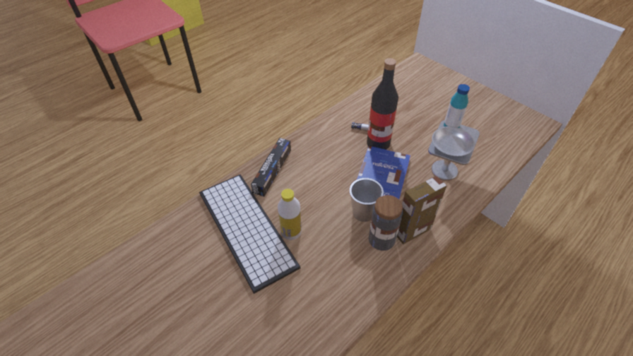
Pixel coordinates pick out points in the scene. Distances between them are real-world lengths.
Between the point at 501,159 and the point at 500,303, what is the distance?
25.73 inches

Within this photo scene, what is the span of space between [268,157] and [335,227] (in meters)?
0.293

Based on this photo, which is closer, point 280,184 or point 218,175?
point 280,184

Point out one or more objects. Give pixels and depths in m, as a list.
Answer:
- jar (385, 222): 0.961 m
- book (385, 169): 1.223 m
- bottle (457, 107): 1.100 m
- box (420, 208): 0.973 m

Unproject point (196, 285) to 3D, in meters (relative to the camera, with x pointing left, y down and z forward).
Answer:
(0.294, 0.261, 1.005)

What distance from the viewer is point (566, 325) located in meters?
1.542

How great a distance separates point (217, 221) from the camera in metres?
1.109

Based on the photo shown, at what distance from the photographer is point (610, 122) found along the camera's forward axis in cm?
226.3

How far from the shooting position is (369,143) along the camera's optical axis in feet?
4.245

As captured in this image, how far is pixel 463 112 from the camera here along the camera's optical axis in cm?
111.8

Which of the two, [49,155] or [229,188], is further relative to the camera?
[49,155]

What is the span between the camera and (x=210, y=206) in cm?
114.2

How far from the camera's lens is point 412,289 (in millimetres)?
1639

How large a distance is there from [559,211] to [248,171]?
4.816ft

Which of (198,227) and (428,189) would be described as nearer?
(428,189)

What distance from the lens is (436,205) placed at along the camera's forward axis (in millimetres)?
1007

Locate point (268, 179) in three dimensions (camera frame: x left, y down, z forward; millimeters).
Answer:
(136, 3, 1173)

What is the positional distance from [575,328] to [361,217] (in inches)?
41.30
